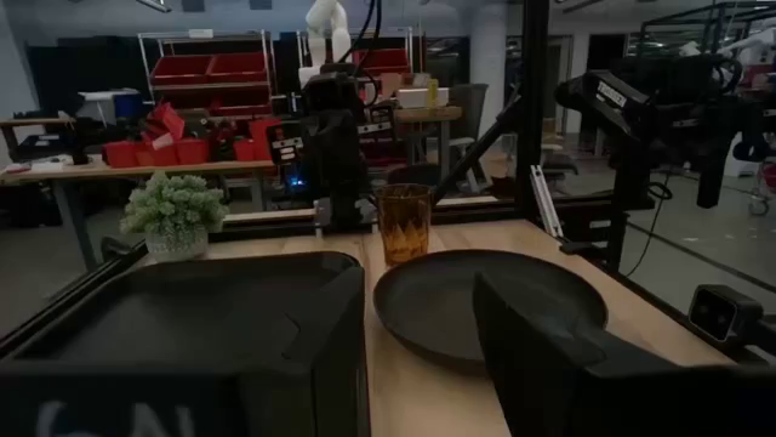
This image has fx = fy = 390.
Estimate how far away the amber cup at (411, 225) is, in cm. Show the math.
Actual size ≈ 7.4 cm
Edges: (380, 225), (429, 225)
Apparent size = 429 - 380 = 49 px
Depth = focal length × actual size / apparent size = 390 × 7.4 / 49 = 58.9 cm
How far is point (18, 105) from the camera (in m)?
3.459
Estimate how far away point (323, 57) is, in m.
2.062
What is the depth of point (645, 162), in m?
0.734
